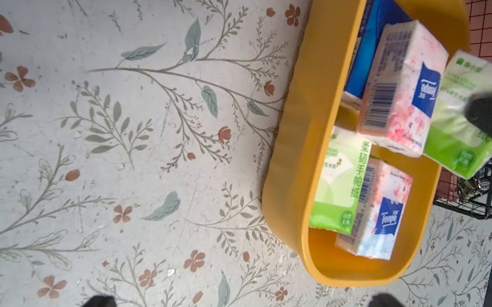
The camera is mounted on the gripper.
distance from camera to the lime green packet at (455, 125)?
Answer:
8.6in
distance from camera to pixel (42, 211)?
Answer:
6.6in
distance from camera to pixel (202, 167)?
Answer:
8.7in
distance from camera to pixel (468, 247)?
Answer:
20.5in
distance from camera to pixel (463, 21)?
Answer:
10.6in
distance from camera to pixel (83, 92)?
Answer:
6.6in
